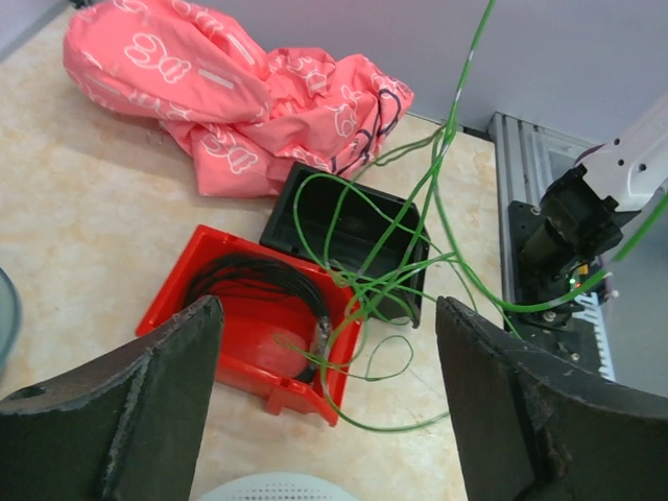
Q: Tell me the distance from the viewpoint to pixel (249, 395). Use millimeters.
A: Roughly 417 mm.
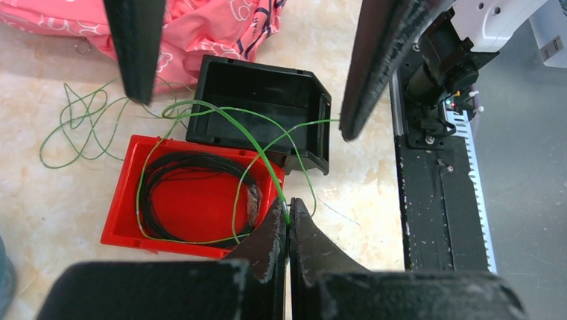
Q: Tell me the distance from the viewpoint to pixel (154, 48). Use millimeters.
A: Roughly 117 mm.
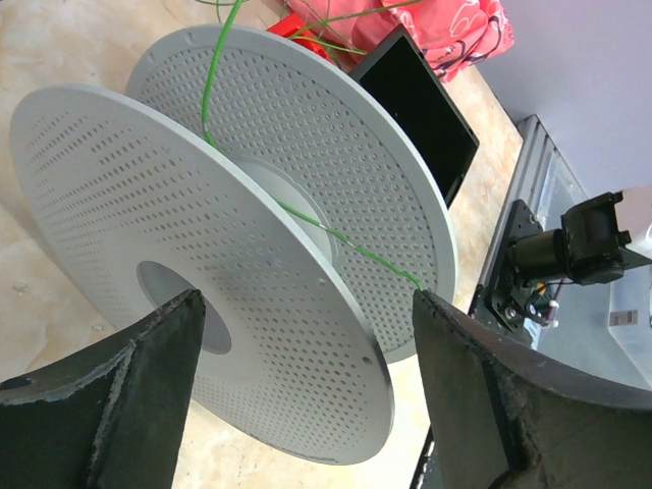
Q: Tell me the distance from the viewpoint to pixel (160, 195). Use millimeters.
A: Roughly 134 mm.
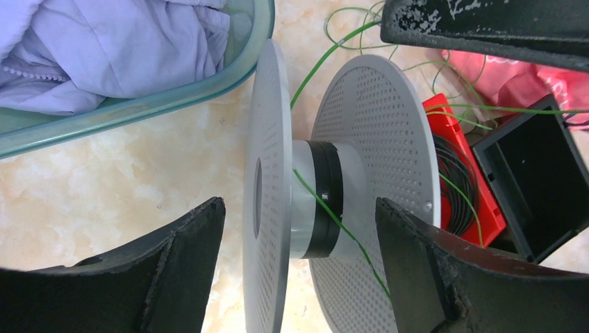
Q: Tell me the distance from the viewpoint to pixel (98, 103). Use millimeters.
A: Roughly 249 mm.
